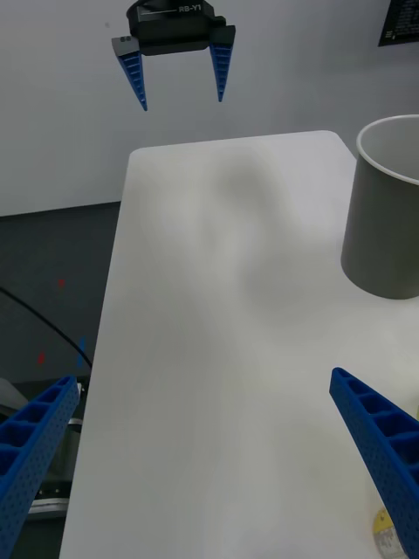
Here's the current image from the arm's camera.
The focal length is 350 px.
**Question:** Tell which is farther away: the gray bin near (384, 210) or the spot at pixel (42, 258).
**Answer:** spot at pixel (42, 258)

**Question:** How much distance lies between the gray bin near (384, 210) and the spot at pixel (331, 2), point to point, in meters? Roughly is fine. Leave out the unit.
**Answer:** 1.52

**Question:** Which sits in front relative to the camera, the spot at pixel (331, 2) or the spot at pixel (262, 365)?
**Answer:** spot at pixel (262, 365)

**Question:** How much farther from the camera is the spot at pixel (176, 141) than the spot at pixel (64, 92), in meters? Roughly is fine. Leave out the unit.
**Answer:** 0.25

**Question:** Is distance camera to the spot at pixel (182, 338) smaller than 1.2 m? Return a boolean.
**Answer:** True

